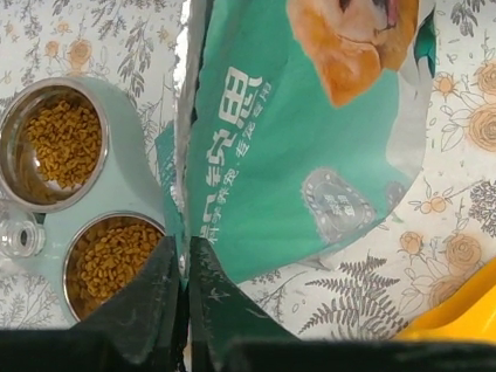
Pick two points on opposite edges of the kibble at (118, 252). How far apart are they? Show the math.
Real size ≈ 9.1 cm
Endpoints: (82, 289), (148, 223)
Size in the image = √((148 - 82)² + (289 - 223)²) = 93 px
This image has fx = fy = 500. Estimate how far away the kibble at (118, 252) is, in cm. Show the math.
Depth = focal length · real size / size in the image = 500 · 9.1 / 93 = 48.9 cm
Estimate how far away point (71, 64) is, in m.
0.560
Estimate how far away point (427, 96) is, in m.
0.286
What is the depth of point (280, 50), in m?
0.177
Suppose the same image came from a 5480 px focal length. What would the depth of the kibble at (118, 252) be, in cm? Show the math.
Depth = focal length · real size / size in the image = 5480 · 9.1 / 93 = 536.2 cm
